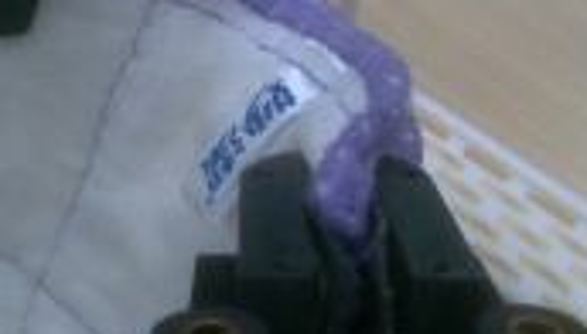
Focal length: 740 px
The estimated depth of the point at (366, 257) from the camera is 0.091 meters.
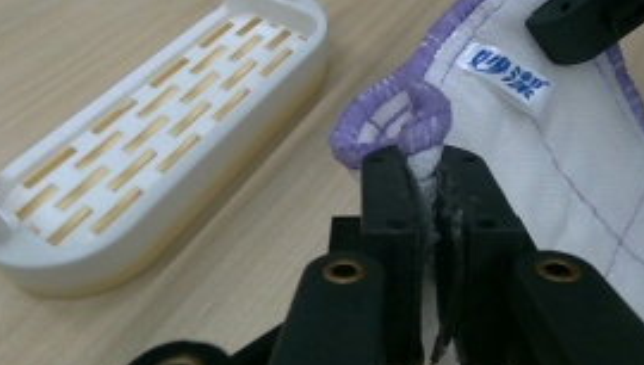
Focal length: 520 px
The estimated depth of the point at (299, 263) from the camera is 0.194 meters.
